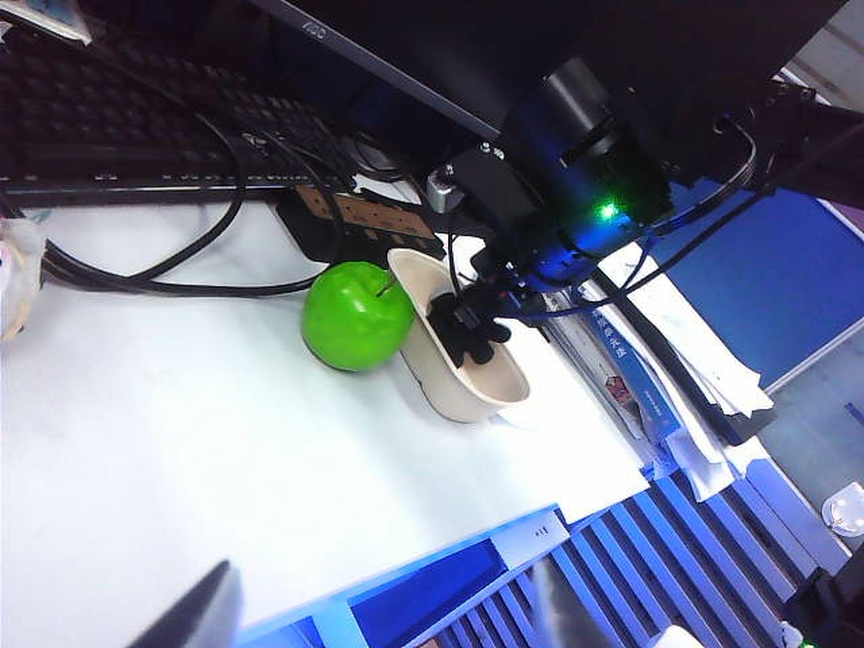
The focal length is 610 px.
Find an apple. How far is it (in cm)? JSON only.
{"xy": [358, 313], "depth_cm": 43.2}
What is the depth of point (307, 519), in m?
0.35
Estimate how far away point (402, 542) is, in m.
0.39
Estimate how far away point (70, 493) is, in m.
0.27
